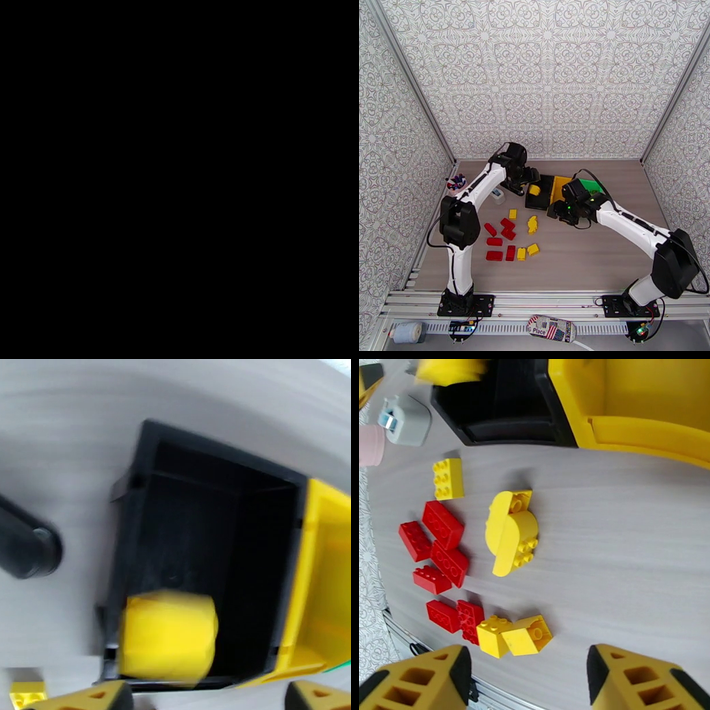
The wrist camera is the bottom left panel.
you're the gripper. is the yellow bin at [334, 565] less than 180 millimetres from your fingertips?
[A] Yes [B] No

[B]

